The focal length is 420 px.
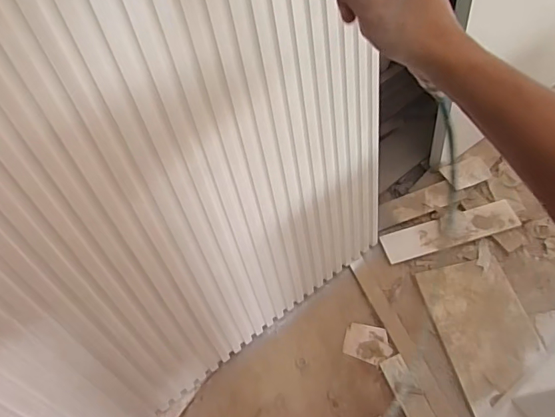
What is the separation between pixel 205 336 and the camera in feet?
4.233

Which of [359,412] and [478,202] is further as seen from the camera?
[478,202]

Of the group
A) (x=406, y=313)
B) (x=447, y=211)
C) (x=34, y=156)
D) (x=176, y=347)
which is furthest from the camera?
(x=447, y=211)

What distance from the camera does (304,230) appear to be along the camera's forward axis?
1.318 meters

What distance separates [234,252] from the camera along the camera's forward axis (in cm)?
115.7

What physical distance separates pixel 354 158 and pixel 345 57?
32.2cm

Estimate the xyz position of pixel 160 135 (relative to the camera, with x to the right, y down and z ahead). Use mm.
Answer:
(-228, -141, 822)

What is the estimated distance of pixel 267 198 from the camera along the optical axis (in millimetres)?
1119

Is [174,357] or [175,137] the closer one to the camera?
[175,137]

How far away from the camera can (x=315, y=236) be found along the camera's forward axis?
1.376 m

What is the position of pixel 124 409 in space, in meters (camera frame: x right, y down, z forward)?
(-0.460, 0.604, 1.276)

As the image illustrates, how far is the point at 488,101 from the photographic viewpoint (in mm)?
316

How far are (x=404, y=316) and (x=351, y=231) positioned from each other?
1.210ft

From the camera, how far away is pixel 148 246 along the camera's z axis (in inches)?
37.45

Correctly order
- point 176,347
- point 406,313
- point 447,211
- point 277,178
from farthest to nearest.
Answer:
point 447,211
point 406,313
point 176,347
point 277,178

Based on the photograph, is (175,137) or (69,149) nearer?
(69,149)

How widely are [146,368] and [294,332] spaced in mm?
521

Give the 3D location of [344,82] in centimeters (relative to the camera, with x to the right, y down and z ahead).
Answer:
(17.5, -32.8, 110.8)

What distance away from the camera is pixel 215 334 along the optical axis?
1320 millimetres

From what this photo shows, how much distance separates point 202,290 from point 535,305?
1.299 metres

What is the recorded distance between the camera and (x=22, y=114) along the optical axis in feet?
2.137

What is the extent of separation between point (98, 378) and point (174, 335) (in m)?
0.218

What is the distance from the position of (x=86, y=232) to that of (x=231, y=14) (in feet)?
1.657
